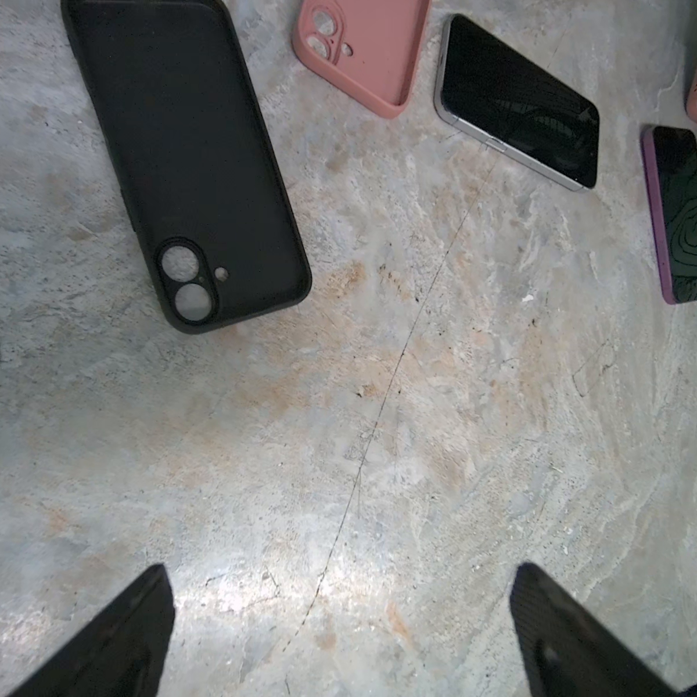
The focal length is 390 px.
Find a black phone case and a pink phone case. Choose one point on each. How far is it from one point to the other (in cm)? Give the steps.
Black phone case: at (160, 56), depth ≈ 18.5 cm
Pink phone case: at (365, 49), depth ≈ 23.2 cm
Difference across the image ≈ 10.7 cm
Depth difference = 23.2 - 18.5 = 4.7 cm
Total distance = √(difference across the image² + depth difference²) = √(10.7² + 4.7²) = 11.7 cm
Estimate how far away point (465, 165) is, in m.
0.262
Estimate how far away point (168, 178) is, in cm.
18.3
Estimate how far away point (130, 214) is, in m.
0.171
